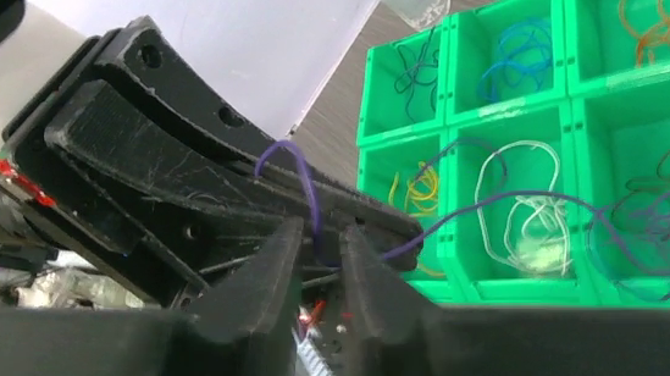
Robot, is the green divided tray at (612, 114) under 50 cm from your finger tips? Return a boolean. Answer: True
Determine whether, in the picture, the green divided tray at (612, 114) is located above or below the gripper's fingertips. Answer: Above
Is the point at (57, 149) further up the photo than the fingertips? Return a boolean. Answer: True
